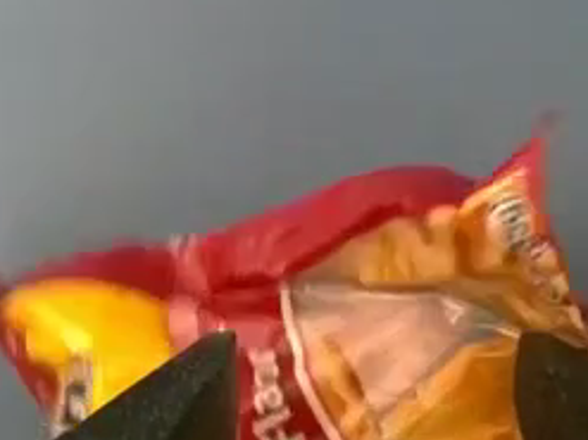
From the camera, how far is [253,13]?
0.144m

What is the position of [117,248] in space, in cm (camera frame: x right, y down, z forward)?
(-3.4, 0.6, 15.2)

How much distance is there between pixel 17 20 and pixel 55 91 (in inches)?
0.62

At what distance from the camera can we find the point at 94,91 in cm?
15.2

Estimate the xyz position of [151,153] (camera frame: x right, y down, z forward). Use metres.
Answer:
(-0.028, -0.013, 0.151)

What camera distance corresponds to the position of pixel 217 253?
13.1 cm

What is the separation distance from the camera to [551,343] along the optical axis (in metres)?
0.100

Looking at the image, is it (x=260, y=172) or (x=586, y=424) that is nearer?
(x=586, y=424)

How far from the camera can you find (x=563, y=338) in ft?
0.340

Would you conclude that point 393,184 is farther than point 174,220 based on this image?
No

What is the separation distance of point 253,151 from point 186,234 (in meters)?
0.021

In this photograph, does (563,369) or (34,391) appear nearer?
(563,369)

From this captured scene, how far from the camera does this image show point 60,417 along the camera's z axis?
131mm

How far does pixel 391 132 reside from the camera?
0.468 ft

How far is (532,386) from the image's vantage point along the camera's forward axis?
0.098 meters

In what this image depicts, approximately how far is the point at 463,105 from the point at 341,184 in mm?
28

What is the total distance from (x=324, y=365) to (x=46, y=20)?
89mm

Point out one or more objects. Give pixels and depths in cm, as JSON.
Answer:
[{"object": "red beef packet", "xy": [351, 388], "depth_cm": 11.2}]
